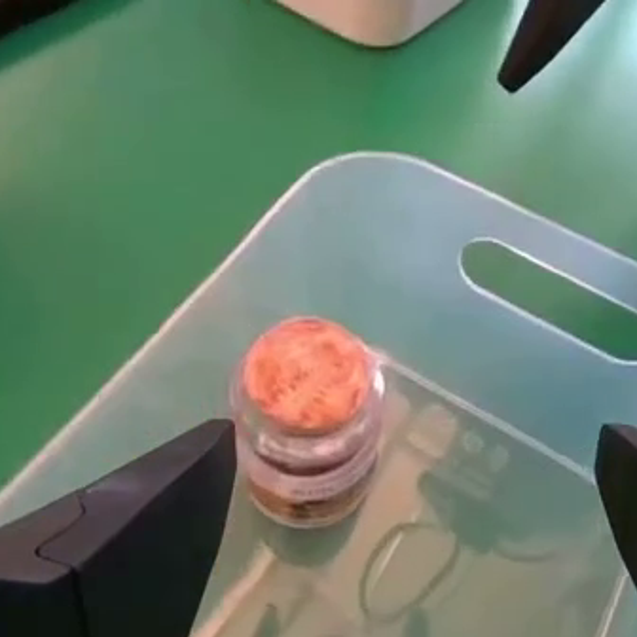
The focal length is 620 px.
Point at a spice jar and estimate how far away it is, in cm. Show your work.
Location: (309, 378)
Opposite edges: (233, 416), (380, 429)
Span in pixels = √((380 − 233)² + (429 − 416)²) = 148 px
Actual span ≈ 3.7 cm
Distance from the camera = focal length × actual span ÷ span in pixels = 620 × 3.7 ÷ 148 = 15.5 cm
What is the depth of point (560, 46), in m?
0.179
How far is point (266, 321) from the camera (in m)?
0.226
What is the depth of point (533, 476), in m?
0.205
